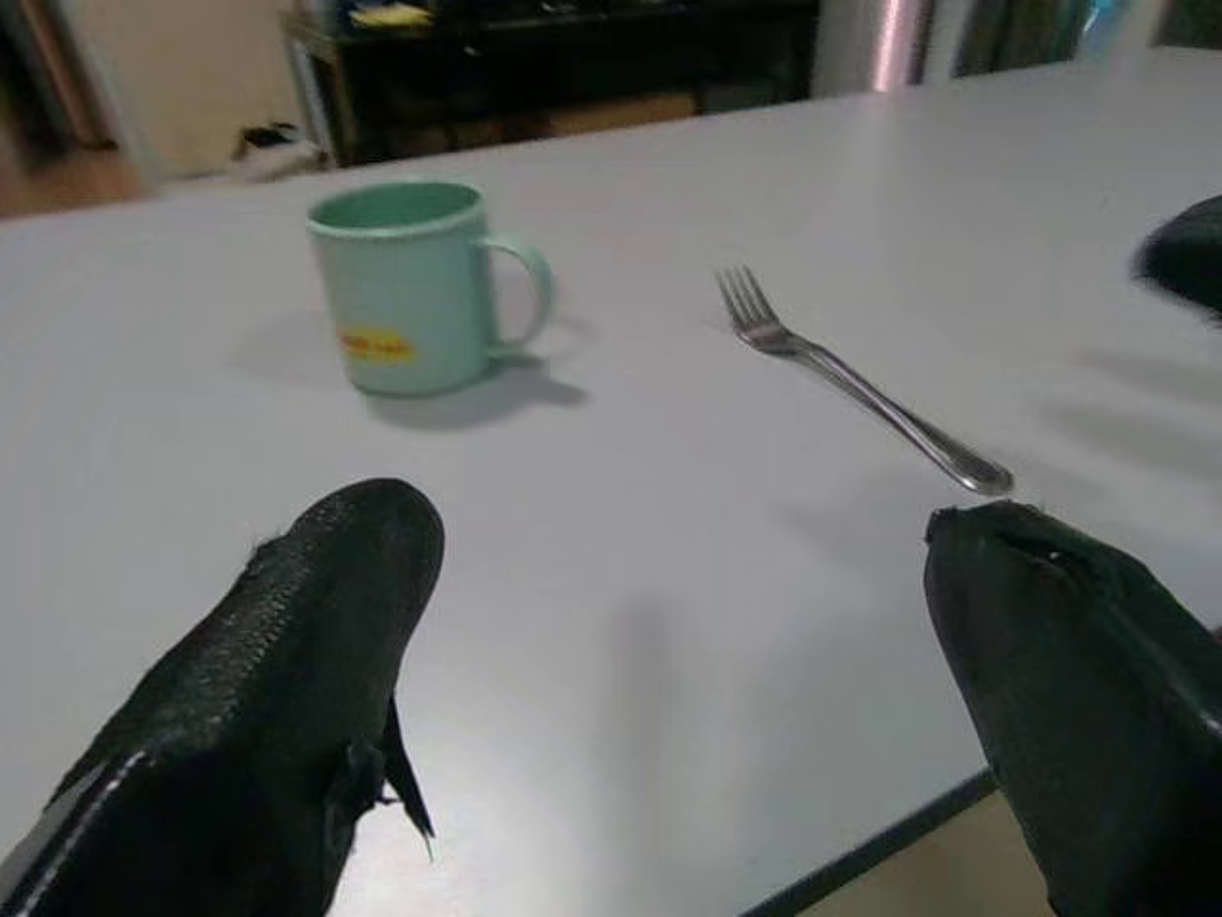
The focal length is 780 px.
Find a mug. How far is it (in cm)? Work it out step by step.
Pixel: (401, 249)
Edge pixels: (331, 307), (538, 253)
Size in pixels = sqrt((538 - 331)**2 + (307 - 253)**2) = 214 px
True size ~ 9.1 cm
Depth = focal length * true size / size in pixels = 780 * 9.1 / 214 = 33.2 cm
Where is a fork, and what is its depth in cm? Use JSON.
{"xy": [753, 316], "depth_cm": 40.5}
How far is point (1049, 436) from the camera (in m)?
0.314
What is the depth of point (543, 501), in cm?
29.1
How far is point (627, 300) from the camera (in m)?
0.427
